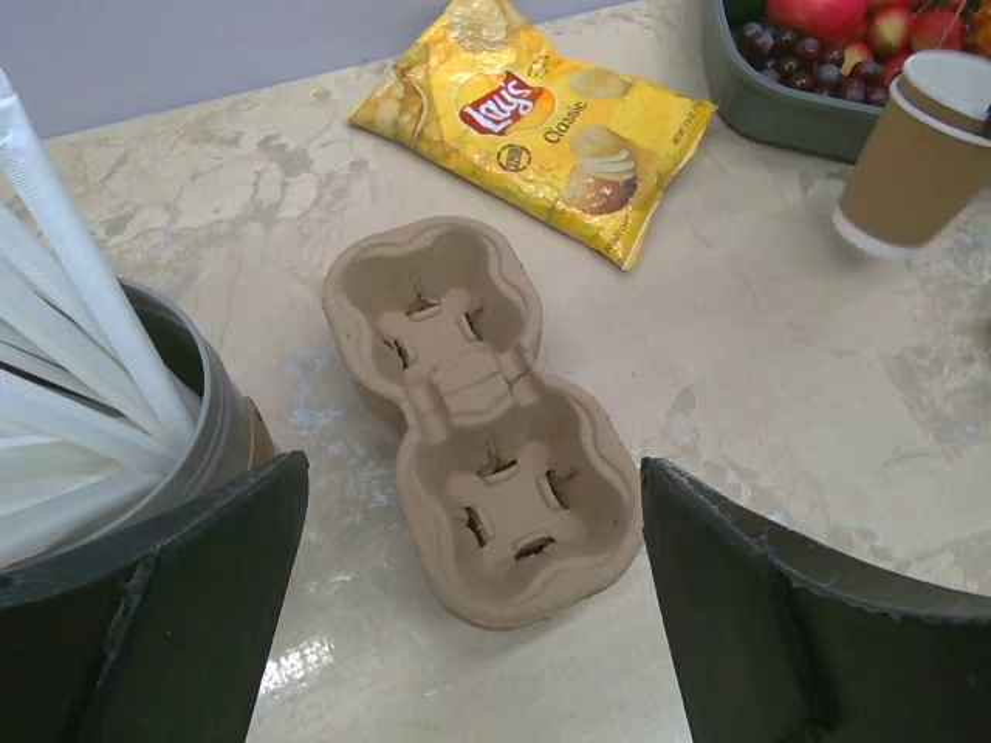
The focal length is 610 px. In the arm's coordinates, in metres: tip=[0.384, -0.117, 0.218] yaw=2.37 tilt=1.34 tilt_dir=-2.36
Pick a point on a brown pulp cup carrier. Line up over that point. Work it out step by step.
Brown pulp cup carrier: at (517, 479)
Spot straight below the gripper: (462, 572)
Offset right in the image ≈ 0.028 m
Offset up in the image ≈ 0.053 m
Image right, in the arm's axes = (cos(yaw), sin(yaw)) = (cos(2.37), sin(2.37)) = (-0.717, 0.697)
Image up, in the arm's axes = (-sin(yaw), cos(yaw)) = (-0.697, -0.717)
Move = offset right · image right + offset up · image up = 0.028 · (-0.717, 0.697) + 0.053 · (-0.697, -0.717) = (-0.057, -0.018) m
New position = tip + move = (0.384, -0.117) + (-0.057, -0.018) = (0.327, -0.135) m
Distance to move = √((-0.057)² + (-0.018)²) = 0.060 m
Lined up already (within 0.02 m)? 0.060 ≥ 0.02, so no
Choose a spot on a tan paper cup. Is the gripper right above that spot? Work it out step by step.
Tan paper cup: at (923, 169)
Spot straight below the gripper: (462, 572)
Offset right in the image ≈ 0.269 m
Offset up in the image ≈ 0.231 m
Image right, in the arm's axes = (cos(yaw), sin(yaw)) = (cos(2.37), sin(2.37)) = (-0.717, 0.697)
Image up, in the arm's axes = (-sin(yaw), cos(yaw)) = (-0.697, -0.717)
Move = offset right · image right + offset up · image up = 0.269 · (-0.717, 0.697) + 0.231 · (-0.697, -0.717) = (-0.354, 0.022) m
New position = tip + move = (0.384, -0.117) + (-0.354, 0.022) = (0.030, -0.095) m
Distance to move = √((-0.354)² + 0.022²) = 0.355 m
Lined up (within 0.02 m)? 0.355 ≥ 0.02, so no
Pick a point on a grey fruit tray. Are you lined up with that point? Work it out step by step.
Grey fruit tray: at (768, 112)
Spot straight below the gripper: (462, 572)
Offset right in the image ≈ 0.227 m
Offset up in the image ≈ 0.353 m
Image right, in the arm's axes = (cos(yaw), sin(yaw)) = (cos(2.37), sin(2.37)) = (-0.717, 0.697)
Image up, in the arm's axes = (-sin(yaw), cos(yaw)) = (-0.697, -0.717)
Move = offset right · image right + offset up · image up = 0.227 · (-0.717, 0.697) + 0.353 · (-0.697, -0.717) = (-0.409, -0.095) m
New position = tip + move = (0.384, -0.117) + (-0.409, -0.095) = (-0.025, -0.212) m
Distance to move = √((-0.409)² + (-0.095)²) = 0.420 m
Lined up (within 0.02 m)? 0.420 ≥ 0.02, so no
